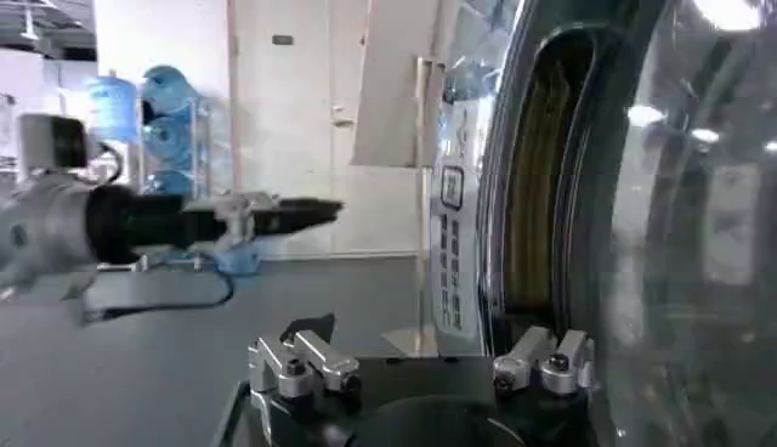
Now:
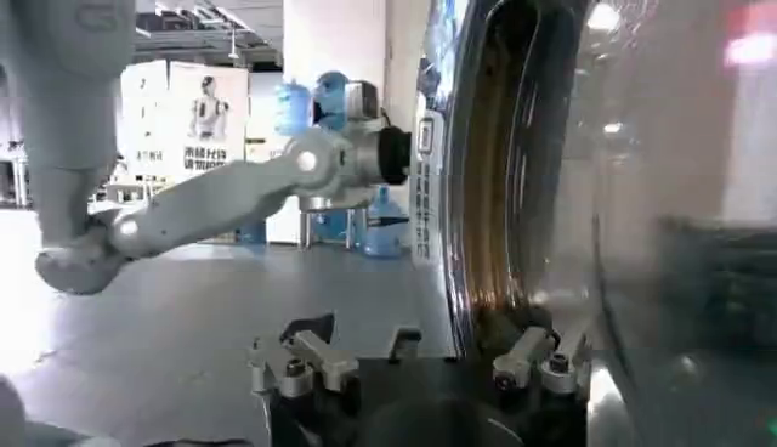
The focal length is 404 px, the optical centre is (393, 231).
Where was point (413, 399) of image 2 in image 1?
on the gripper
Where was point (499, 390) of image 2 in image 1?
on the gripper
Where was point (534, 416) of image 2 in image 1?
on the gripper
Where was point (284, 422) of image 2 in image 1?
on the gripper
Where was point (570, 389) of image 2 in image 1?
on the gripper
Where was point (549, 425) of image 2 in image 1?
on the gripper
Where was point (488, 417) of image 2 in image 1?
on the gripper
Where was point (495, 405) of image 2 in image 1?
on the gripper
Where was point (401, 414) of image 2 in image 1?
on the gripper
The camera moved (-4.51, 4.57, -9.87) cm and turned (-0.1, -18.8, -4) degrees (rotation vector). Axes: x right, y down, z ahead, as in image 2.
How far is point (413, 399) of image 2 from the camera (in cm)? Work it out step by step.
Same point in image 1: it moves with the camera, so can't triangulate
Depth by eye ≈ 13.5 cm
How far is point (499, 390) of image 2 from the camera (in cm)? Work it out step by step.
Same point in image 1: it moves with the camera, so can't triangulate
Depth by eye ≈ 13.6 cm
